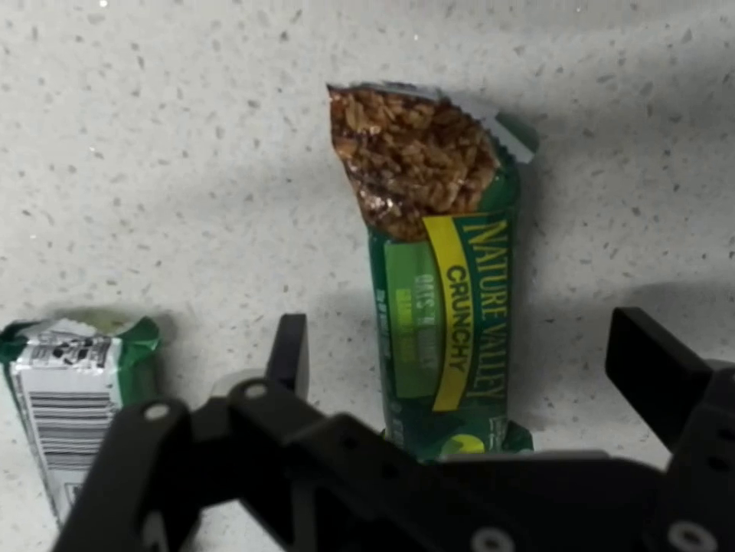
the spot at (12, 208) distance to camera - 6.7 in
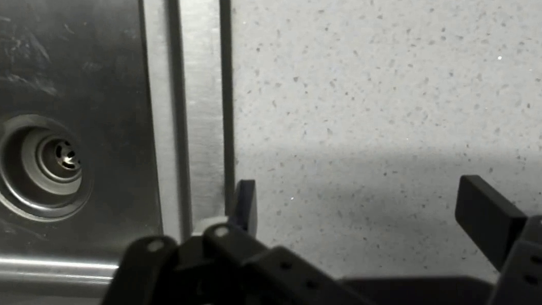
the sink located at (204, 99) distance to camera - 8.9 in
